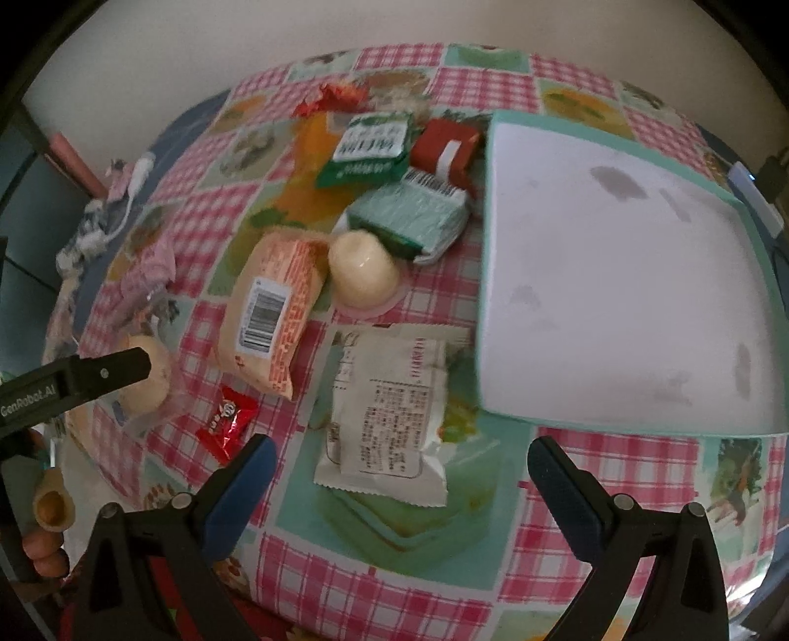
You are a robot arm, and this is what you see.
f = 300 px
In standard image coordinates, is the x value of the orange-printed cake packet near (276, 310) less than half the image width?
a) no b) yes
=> b
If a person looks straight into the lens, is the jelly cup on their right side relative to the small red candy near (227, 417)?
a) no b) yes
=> a
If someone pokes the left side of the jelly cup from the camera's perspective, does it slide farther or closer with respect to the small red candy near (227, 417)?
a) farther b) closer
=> a
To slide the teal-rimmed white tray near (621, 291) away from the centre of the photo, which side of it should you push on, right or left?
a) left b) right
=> a
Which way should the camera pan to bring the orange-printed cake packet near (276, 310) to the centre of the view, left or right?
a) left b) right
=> a
